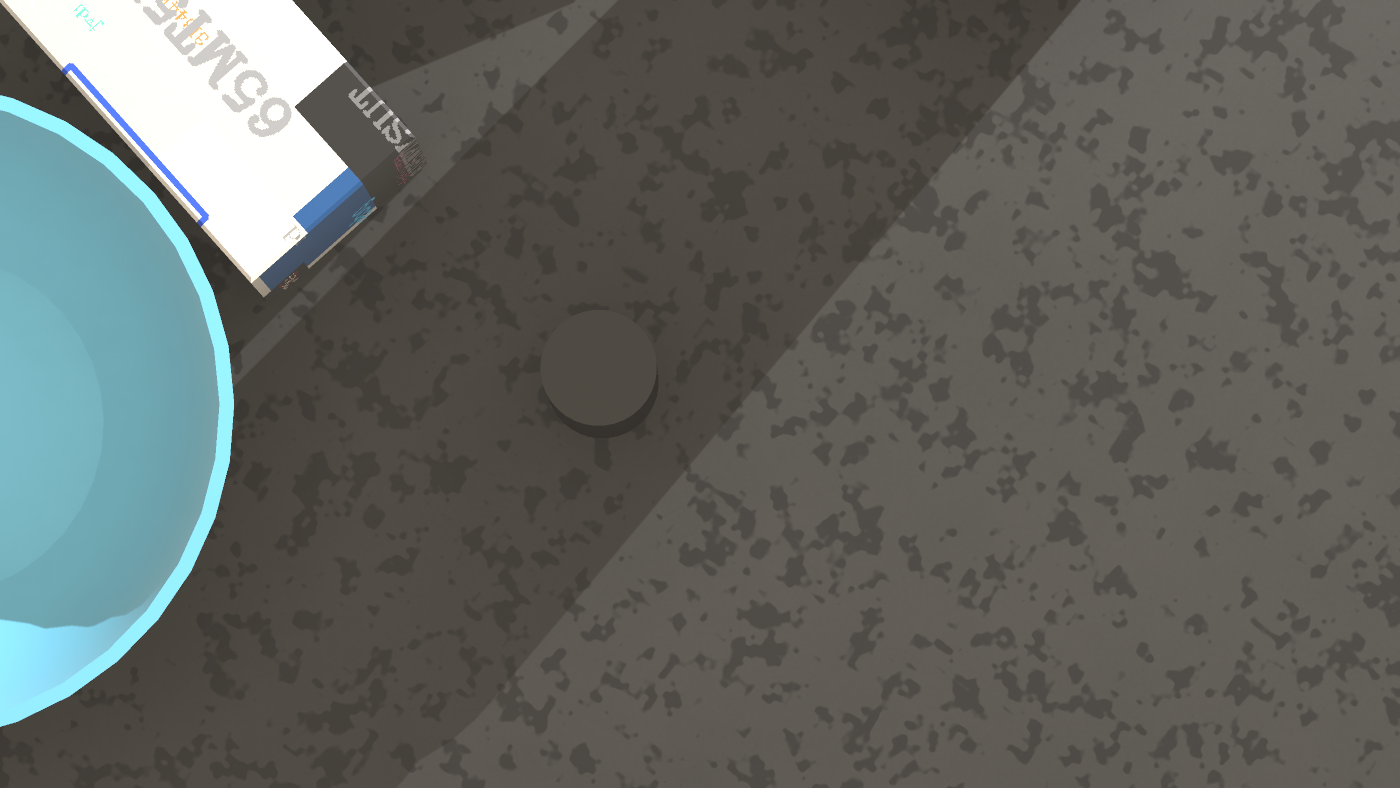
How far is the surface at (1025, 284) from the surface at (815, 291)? approx. 45 mm
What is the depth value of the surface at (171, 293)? approx. 913 mm
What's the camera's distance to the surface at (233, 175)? approx. 904 mm
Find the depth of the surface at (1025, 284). approx. 941 mm
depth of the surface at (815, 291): approx. 941 mm
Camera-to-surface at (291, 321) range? approx. 941 mm
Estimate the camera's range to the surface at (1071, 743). approx. 932 mm
